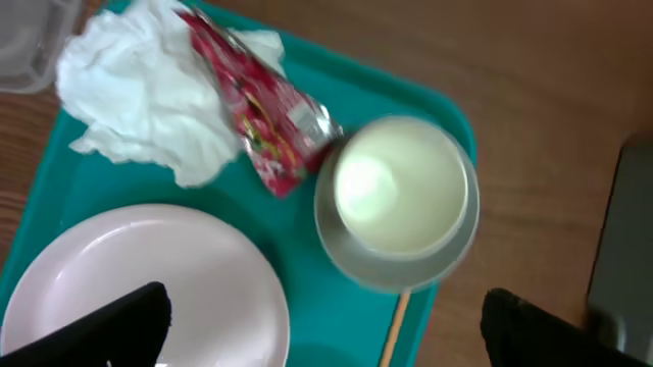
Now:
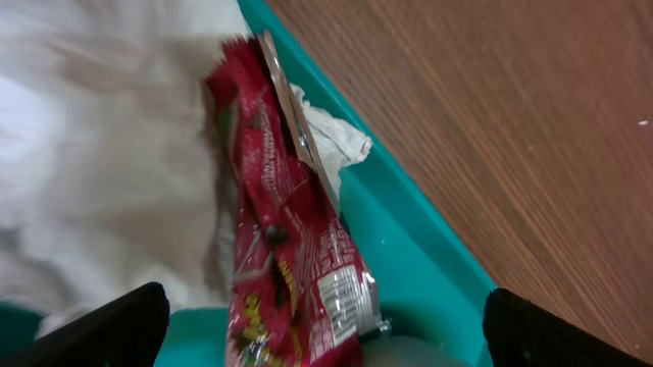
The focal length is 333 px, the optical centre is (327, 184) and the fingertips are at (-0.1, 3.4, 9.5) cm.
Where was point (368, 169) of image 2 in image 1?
[298, 55]
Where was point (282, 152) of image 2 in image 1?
[227, 51]
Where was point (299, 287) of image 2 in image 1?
[271, 113]
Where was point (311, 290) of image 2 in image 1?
[284, 117]
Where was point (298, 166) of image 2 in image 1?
[240, 56]
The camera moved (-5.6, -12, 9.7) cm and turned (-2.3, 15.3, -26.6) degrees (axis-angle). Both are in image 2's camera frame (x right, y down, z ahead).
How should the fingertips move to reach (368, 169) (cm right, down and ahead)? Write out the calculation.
In image 1: (298, 55)
Lens distortion: small
Without the rotation = (298, 55) rotated by (2.3, -15.3, 26.6) degrees = (276, 15)
Parallax in y = 15 − 169 = -154 px
Pixels from centre = 15 − 184 = -169 px
Depth = (focal length × move down − pixels from centre × move ahead) / parallax = (333 × (-12) − (-169) × 9.7) / (-154) = (-3996 − (-1639.3)) / (-154) = -2356.7 / (-154) = 15.3 cm
Right of the camera = (x − centre x) × depth / focal length = (368 − 327) × 15.3 / 333 = 1.9 cm
Down from the camera = (y − centre y) × depth / focal length = (169 − 184) × 15.3 / 333 = -0.7 cm
From the fingertips = (right, down, depth) − fingertips = (1.9, -0.7, 15.3) − (-0.1, 3.4, 9.5) = (2.0, -4.1, 5.8) cm
Would closing now pinch that exact spot? no
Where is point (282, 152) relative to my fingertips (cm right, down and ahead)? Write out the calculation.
In image 1: (227, 51)
Lens distortion: small
Without the rotation = (227, 51) rotated by (2.3, -15.3, 26.6) degrees = (206, -35)
Parallax in y = -35 − 152 = -187 px
Pixels from centre = -35 − 184 = -219 px
Depth = (focal length × move down − pixels from centre × move ahead) / parallax = (333 × (-12) − (-219) × 9.7) / (-187) = (-3996 − (-2124.3)) / (-187) = -1871.7 / (-187) = 10.0 cm
Right of the camera = (x − centre x) × depth / focal length = (282 − 327) × 10.0 / 333 = -1.4 cm
Down from the camera = (y − centre y) × depth / focal length = (152 − 184) × 10.0 / 333 = -1.0 cm
From the fingertips = (right, down, depth) − fingertips = (-1.4, -1.0, 10.0) − (-0.1, 3.4, 9.5) = (-1.3, -4.4, 0.5) cm
Would closing now pinch that exact spot? no
